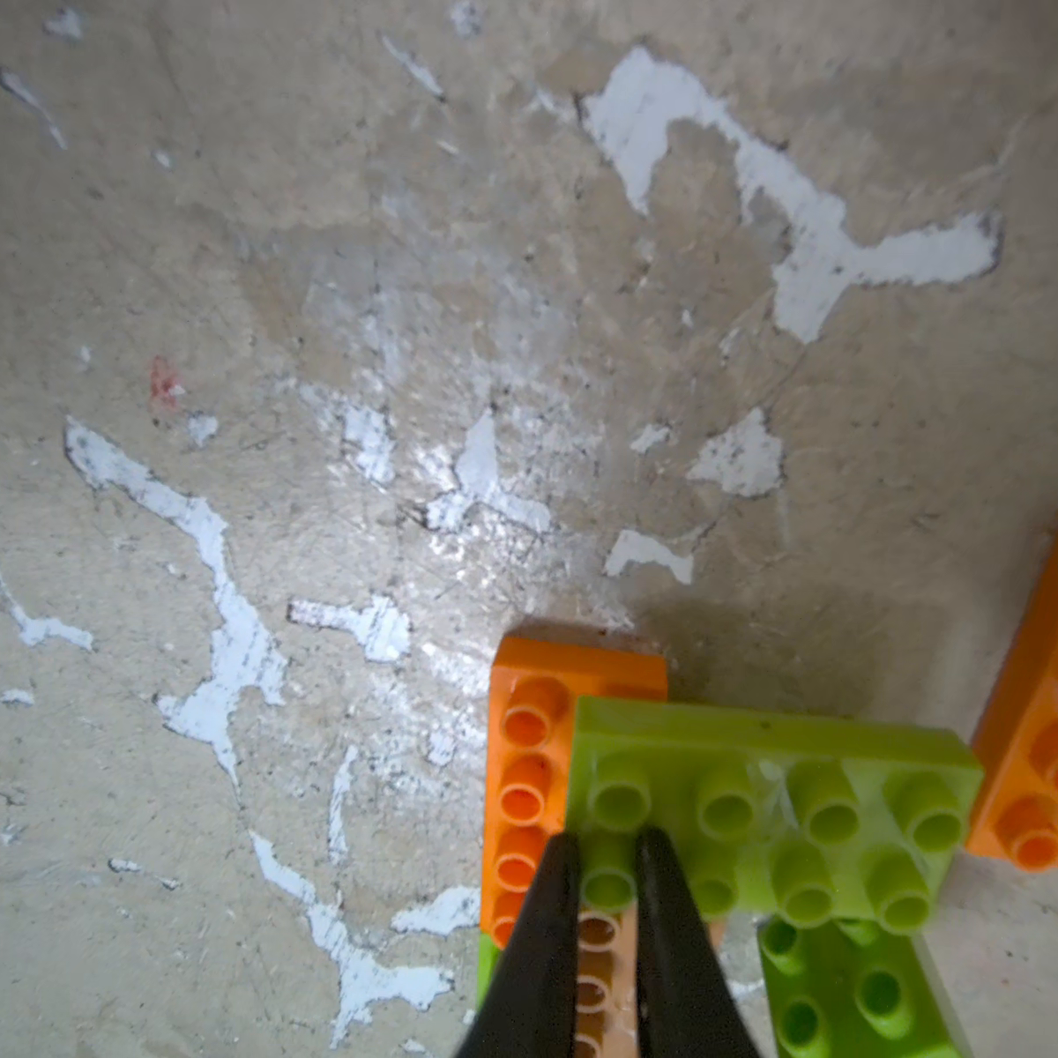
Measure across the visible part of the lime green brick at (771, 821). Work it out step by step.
Real size ~ 3.1 cm
Edge pixels: (765, 912), (780, 715)
Size in the image = sqrt((780 - 765)**2 + (912 - 715)**2) = 198 px
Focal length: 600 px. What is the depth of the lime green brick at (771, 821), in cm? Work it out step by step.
Depth = focal length * real size / size in the image = 600 * 3.1 / 198 = 9.4 cm
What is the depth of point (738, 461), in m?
0.100
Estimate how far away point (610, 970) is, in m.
0.113
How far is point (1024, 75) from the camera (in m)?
0.080
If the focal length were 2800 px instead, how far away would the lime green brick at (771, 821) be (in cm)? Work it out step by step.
Depth = focal length * real size / size in the image = 2800 * 3.1 / 198 = 43.8 cm
